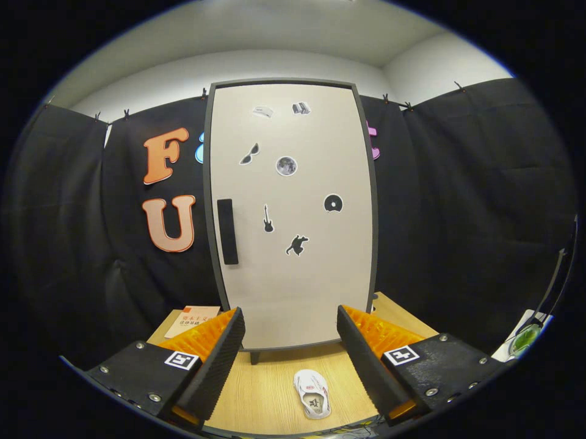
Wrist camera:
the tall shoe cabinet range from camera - 0.40 meters.
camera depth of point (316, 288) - 0.42 meters.
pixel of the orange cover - (191, 320)
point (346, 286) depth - 0.43 meters.
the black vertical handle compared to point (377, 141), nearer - The black vertical handle.
